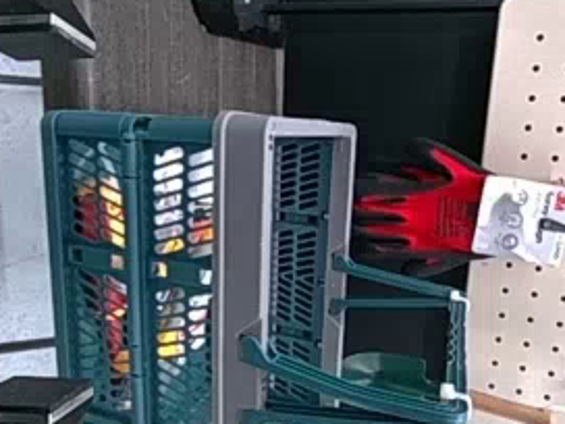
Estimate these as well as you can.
the spot at column 183, row 331 camera range:
27.6 cm
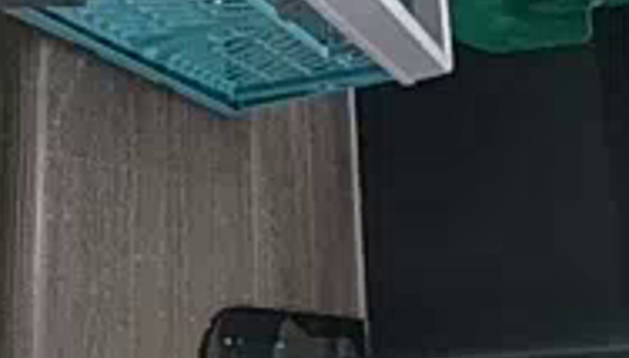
the spot at column 185, row 199 camera range:
43.4 cm
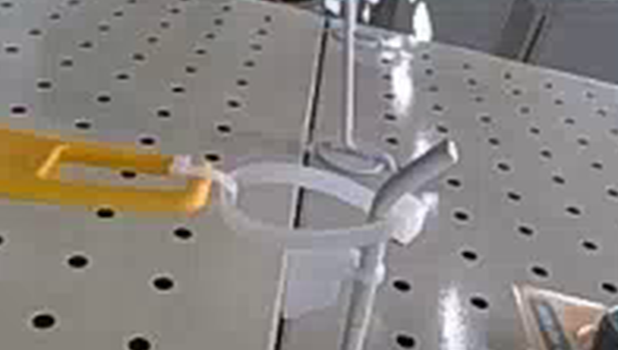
the white hook located at column 351, row 348 camera range:
16.0 cm
